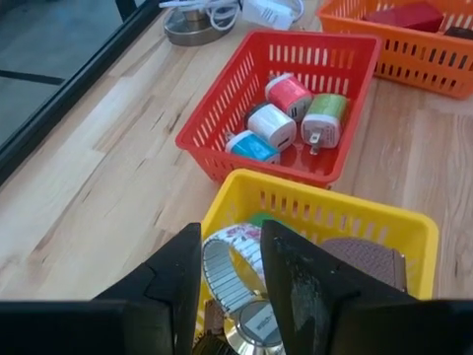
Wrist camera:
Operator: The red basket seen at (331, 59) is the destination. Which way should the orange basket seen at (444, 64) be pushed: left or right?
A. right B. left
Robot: B
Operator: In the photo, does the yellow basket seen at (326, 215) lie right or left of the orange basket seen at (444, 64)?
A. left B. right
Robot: A
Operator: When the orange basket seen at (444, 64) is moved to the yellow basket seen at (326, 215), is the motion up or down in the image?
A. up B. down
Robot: B
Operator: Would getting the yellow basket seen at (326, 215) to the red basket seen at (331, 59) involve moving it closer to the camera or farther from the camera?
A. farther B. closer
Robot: A
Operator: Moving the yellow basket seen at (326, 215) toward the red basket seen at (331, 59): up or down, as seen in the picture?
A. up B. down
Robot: A
